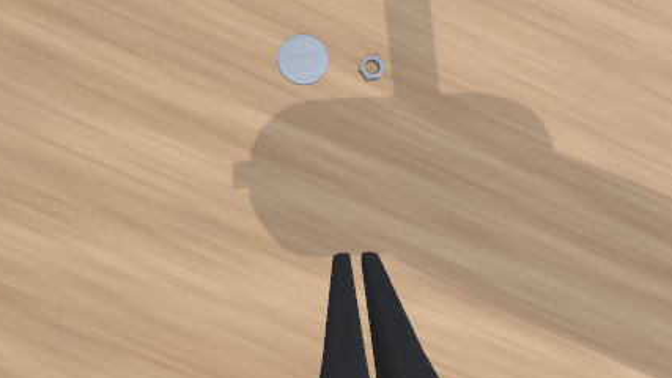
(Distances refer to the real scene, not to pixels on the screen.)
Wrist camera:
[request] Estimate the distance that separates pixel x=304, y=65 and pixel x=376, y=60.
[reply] 3.1 cm
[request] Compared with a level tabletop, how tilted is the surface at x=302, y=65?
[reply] 0°
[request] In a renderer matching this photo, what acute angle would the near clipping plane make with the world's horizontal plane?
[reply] 8°
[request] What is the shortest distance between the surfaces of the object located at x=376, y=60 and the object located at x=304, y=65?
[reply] 1.3 cm
